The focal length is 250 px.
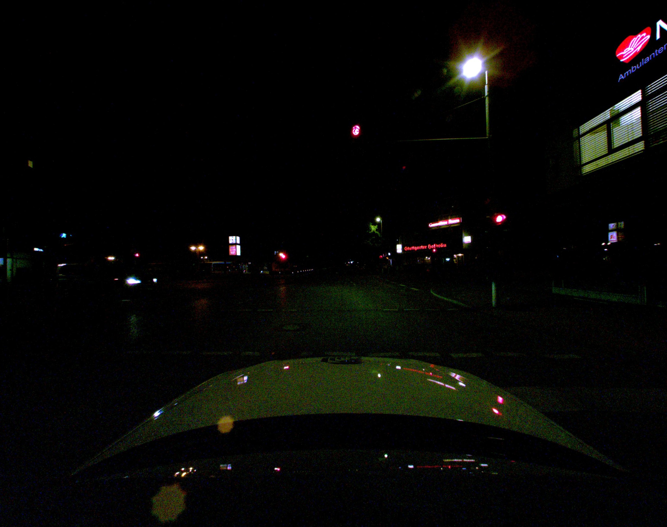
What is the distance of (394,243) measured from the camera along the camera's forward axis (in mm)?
49784

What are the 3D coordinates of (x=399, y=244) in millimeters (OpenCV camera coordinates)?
(10242, -2839, 41846)

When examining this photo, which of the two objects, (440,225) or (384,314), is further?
(440,225)

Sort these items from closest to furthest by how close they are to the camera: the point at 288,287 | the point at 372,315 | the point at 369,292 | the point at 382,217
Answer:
1. the point at 372,315
2. the point at 369,292
3. the point at 288,287
4. the point at 382,217

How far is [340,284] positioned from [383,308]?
11098 mm

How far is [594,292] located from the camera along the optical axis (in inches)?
341

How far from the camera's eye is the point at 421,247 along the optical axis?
37.9 m

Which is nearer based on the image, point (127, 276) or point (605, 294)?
point (605, 294)

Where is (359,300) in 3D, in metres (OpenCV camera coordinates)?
(0.86, 1.59, 10.31)

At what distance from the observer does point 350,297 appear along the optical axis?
11397mm

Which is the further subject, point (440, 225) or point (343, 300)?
point (440, 225)

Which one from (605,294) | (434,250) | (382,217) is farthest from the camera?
(382,217)

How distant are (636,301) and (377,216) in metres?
36.8

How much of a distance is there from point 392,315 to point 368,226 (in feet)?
104

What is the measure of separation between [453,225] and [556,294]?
84.5 feet

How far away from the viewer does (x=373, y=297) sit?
36.9 feet

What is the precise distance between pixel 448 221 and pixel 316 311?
103ft

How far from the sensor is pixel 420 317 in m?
7.11

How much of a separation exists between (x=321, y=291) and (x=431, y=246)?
2687 centimetres

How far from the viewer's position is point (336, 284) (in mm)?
19938

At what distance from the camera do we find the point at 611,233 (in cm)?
1340

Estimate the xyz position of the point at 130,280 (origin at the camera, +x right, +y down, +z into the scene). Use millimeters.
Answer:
(-11431, 996, 13732)

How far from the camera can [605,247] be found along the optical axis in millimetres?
13556
